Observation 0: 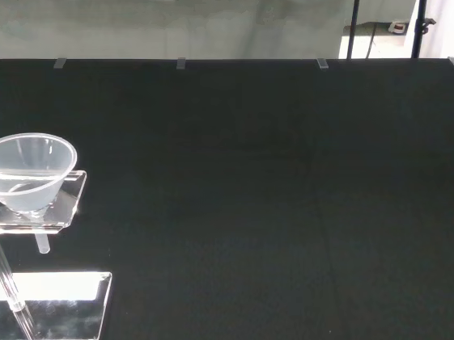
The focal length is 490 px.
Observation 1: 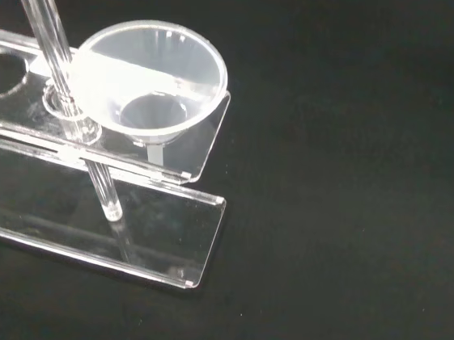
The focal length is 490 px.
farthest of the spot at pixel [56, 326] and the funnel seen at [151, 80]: the spot at pixel [56, 326]
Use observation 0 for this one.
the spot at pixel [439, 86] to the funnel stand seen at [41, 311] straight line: 819 millimetres
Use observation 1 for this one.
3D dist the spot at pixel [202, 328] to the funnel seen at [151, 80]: 219 millimetres
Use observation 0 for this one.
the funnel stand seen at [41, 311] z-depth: 571 millimetres
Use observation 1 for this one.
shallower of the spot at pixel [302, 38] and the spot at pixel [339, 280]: the spot at pixel [339, 280]
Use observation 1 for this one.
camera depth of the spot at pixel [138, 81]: 328 millimetres
